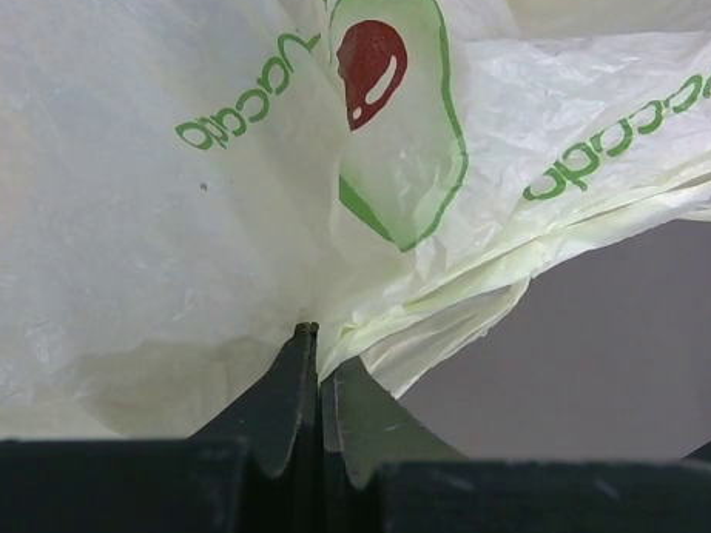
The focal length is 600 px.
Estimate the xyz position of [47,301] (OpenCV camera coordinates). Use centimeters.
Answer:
(-10.6, 1.2, 19.9)

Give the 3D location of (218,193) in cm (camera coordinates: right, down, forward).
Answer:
(-4.7, -2.5, 20.5)

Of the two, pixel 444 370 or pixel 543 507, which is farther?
pixel 444 370

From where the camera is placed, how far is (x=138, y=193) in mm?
205

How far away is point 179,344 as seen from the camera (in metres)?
0.198

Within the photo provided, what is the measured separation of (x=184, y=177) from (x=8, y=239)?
0.210ft

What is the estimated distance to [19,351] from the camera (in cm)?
19.6

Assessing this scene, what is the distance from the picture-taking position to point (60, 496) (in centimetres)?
3.2

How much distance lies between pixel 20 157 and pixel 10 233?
27 millimetres

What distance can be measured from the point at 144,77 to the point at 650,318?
353 millimetres

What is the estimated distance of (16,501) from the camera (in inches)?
1.26

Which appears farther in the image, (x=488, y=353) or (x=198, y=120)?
(x=488, y=353)

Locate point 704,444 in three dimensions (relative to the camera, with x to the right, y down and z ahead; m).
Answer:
(0.243, 0.124, 0.433)

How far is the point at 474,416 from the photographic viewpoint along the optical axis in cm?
33.6

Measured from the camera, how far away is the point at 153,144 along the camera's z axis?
20.6 centimetres

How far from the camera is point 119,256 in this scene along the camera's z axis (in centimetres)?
20.3

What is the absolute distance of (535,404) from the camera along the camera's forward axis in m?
0.358

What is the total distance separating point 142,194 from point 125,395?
2.72 inches

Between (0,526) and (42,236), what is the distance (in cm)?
19.3

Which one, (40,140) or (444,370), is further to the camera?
(444,370)

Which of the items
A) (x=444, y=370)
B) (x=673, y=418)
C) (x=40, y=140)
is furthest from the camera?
(x=673, y=418)

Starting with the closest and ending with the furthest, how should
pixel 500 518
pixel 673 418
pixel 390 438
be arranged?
pixel 500 518
pixel 390 438
pixel 673 418

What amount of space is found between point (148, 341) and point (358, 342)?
0.102 meters
